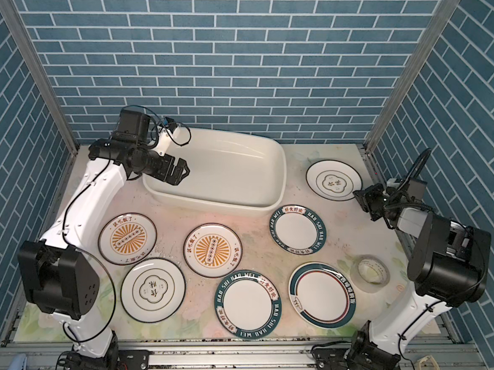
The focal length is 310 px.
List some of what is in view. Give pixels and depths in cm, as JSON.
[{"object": "white plate black clover outline", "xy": [153, 290], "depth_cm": 86.8}, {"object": "large plate green lettered rim", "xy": [248, 304], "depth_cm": 84.3}]
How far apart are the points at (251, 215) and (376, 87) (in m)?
0.614
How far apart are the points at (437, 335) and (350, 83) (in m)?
0.782
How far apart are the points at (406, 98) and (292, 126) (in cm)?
38.6
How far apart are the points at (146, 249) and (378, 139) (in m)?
0.973
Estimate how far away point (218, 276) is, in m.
0.885
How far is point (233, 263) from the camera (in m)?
0.915
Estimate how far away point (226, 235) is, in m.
0.976
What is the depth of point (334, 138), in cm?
125.9
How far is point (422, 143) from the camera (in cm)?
97.4
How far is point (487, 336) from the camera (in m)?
0.750
